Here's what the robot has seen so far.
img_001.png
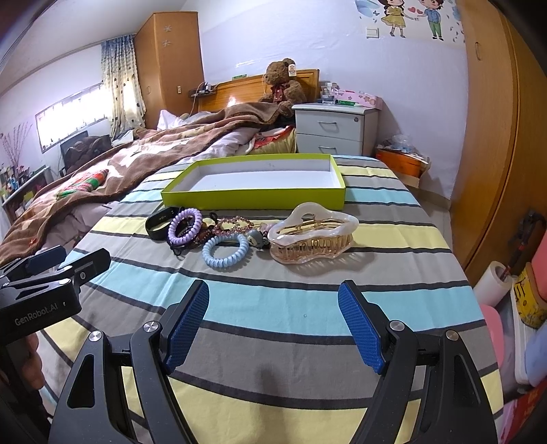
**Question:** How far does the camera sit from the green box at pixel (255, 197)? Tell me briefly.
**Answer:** Roughly 0.282 m.

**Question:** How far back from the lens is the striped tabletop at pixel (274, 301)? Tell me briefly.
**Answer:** I'd say 0.175 m.

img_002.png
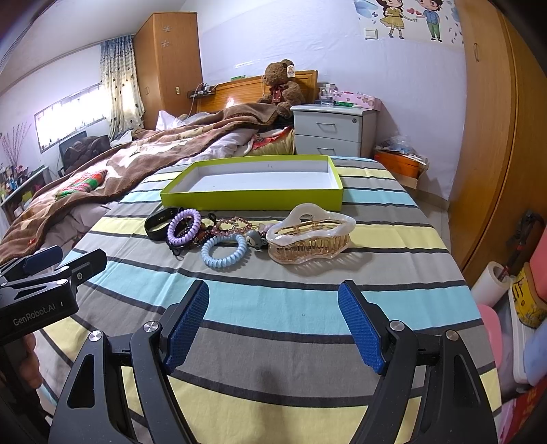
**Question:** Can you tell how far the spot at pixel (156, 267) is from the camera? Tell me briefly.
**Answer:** About 0.217 m.

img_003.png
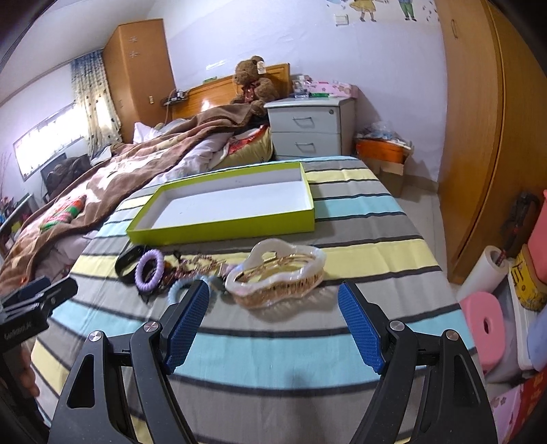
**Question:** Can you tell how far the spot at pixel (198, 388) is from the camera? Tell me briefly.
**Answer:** Roughly 0.128 m from the viewpoint.

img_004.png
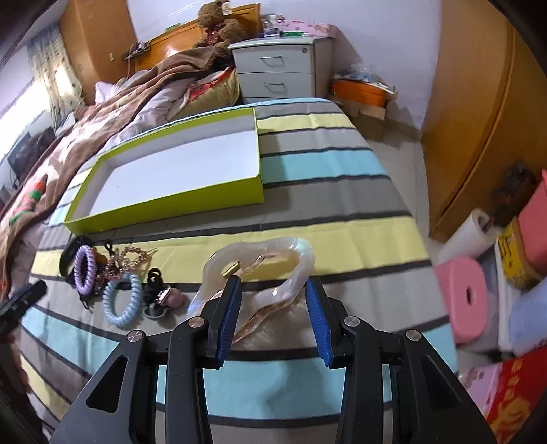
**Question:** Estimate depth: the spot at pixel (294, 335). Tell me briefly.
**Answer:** 0.130 m or so.

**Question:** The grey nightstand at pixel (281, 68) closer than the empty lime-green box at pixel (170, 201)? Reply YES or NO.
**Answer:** NO

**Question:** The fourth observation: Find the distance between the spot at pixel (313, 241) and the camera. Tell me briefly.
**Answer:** Approximately 0.168 m.

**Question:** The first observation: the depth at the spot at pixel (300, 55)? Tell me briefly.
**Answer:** It's roughly 1.203 m from the lens.

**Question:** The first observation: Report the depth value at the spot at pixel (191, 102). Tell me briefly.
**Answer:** Approximately 1.923 m.

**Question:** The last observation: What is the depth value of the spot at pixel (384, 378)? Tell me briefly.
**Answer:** Estimated at 0.102 m.

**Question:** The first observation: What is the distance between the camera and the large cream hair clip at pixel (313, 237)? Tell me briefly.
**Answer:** Close to 0.192 m.

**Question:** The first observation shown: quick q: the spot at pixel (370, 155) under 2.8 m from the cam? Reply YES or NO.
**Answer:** YES

